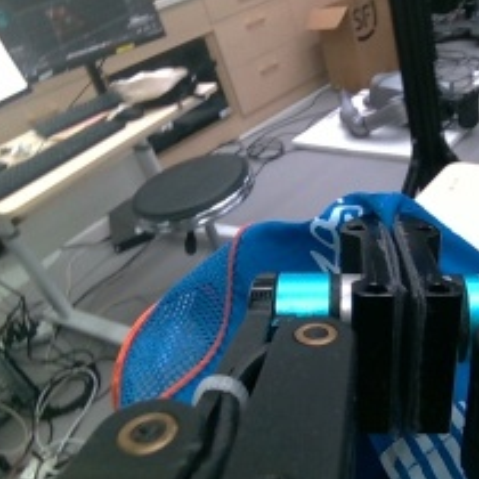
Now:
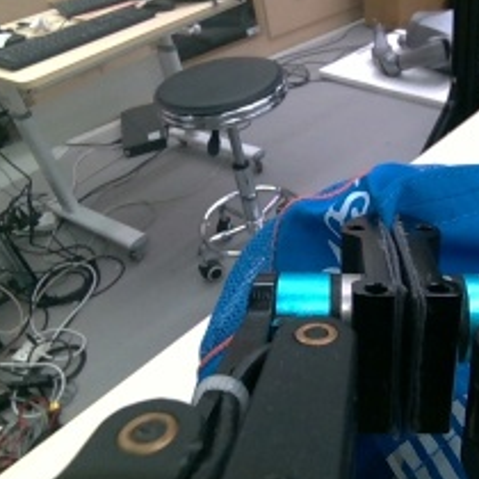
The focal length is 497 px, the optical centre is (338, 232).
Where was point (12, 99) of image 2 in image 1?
[0, 222]
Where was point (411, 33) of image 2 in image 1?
[373, 95]
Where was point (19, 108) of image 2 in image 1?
[7, 229]
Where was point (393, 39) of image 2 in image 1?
[359, 101]
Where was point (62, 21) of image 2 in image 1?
[40, 143]
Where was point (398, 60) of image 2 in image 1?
[364, 122]
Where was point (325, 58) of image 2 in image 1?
[296, 127]
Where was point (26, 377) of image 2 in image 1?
out of view
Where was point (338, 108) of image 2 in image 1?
[314, 176]
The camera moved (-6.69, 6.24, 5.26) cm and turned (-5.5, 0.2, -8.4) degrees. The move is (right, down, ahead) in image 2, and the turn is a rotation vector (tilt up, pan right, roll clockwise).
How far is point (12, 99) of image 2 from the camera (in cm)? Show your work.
Match in image 1: (0, 222)
Lens distortion: small
With the camera's turn undone = (0, 222) rotated by (5.5, -0.2, 8.4) degrees = (2, 124)
Parallax in y = 124 - 99 = 25 px
Pixels from centre = 124 - 232 = -108 px
Depth = (focal length × move down - pixels from centre × move ahead) / parallax = (497 × 6.24 - (-108) × 5.26) / 25 = (3101.28 - (-568.08)) / 25 = 3669.36 / 25 = 146.8 cm
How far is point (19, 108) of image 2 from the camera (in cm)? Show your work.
Match in image 1: (7, 229)
Lens distortion: small
With the camera's turn undone = (7, 229) rotated by (5.5, -0.2, 8.4) degrees = (9, 132)
Parallax in y = 132 - 108 = 24 px
Pixels from centre = 132 - 232 = -100 px
Depth = (focal length × move down - pixels from centre × move ahead) / parallax = (497 × 6.24 - (-100) × 5.26) / 24 = (3101.28 - (-526)) / 24 = 3627.28 / 24 = 151.1 cm
